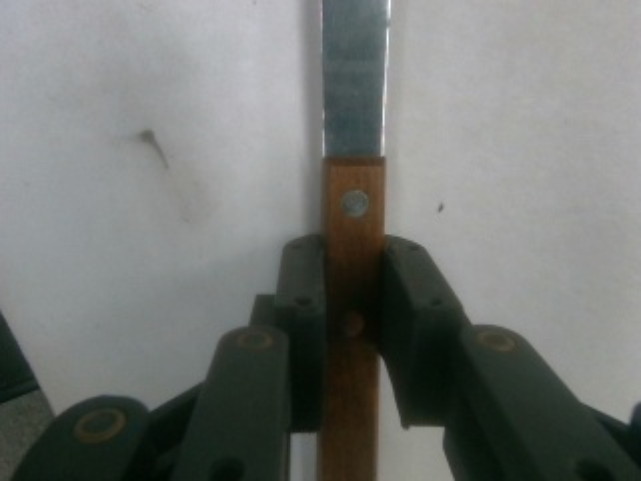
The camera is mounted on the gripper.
Operator: Which one is more distant from the lens: the spot at [259, 139] or the spot at [413, 443]? Tell me briefly.
Robot: The spot at [413, 443] is further.
Operator: What is the depth value of the spot at [5, 245] in centimetres? Tell me briefly.
Robot: 9.7 centimetres.
Operator: Is it the case that the spot at [165, 357] is closer to the camera than the spot at [415, 249]? (yes/no)
Robot: No.
Operator: What is the depth value of the spot at [319, 71] in centimetres? Tell me briefly.
Robot: Approximately 9.2 centimetres.
Operator: Could you estimate how far the spot at [89, 95] is from the camera in centimetres? Tell me briefly.
Robot: Looks like 9.3 centimetres.
Operator: How far apart are the spot at [165, 357] and the spot at [259, 139] in real space, point to point in centimetres? Tell me briefly.
Robot: The distance is about 6.0 centimetres.
